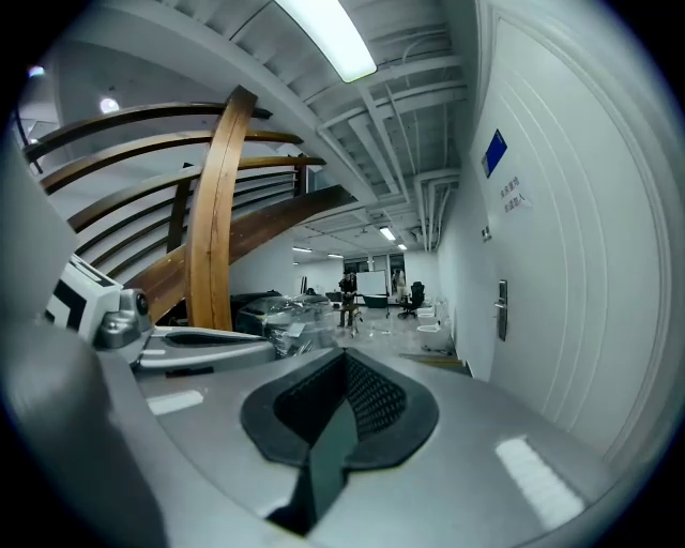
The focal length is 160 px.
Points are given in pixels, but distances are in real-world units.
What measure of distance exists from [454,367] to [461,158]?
2.54 metres

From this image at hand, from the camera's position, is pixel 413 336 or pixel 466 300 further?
pixel 413 336

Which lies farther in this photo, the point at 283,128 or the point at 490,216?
the point at 283,128

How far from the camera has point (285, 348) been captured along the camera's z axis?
2.827ft

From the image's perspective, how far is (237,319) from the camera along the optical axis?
3.407 ft

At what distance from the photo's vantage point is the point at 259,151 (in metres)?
2.02

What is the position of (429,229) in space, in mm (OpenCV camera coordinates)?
(1726, -853, 3110)

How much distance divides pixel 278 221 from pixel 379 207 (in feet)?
5.73

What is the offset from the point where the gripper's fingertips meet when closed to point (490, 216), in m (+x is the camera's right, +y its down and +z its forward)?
(0.846, -0.367, 0.629)

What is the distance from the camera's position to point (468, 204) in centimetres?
128.8

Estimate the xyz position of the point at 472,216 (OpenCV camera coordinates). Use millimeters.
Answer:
(1147, -491, 1223)

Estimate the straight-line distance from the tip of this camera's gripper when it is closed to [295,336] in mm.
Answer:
938

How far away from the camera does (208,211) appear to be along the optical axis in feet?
1.52

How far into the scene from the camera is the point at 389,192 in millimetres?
2064

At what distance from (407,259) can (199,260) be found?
5.14 meters

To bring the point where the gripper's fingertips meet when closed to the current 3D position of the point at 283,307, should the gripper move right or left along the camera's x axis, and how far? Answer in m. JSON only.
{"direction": "left", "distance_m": 0.389}

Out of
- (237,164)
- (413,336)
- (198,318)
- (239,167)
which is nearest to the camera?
(198,318)

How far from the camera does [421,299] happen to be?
193.04 inches

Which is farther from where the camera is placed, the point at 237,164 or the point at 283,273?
the point at 283,273

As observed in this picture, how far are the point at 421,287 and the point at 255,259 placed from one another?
4.73m

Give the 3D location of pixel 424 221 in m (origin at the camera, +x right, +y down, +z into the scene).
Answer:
(1.367, -0.873, 2.634)

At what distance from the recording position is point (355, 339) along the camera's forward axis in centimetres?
358.3

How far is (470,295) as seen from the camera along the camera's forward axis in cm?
154.6

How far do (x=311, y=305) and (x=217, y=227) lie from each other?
77.6 cm

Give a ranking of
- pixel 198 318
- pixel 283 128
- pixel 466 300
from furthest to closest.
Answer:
pixel 466 300 → pixel 283 128 → pixel 198 318

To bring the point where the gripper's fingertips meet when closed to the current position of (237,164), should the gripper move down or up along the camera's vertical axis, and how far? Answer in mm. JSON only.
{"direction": "up", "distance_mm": 518}

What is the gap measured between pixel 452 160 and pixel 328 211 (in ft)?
6.00
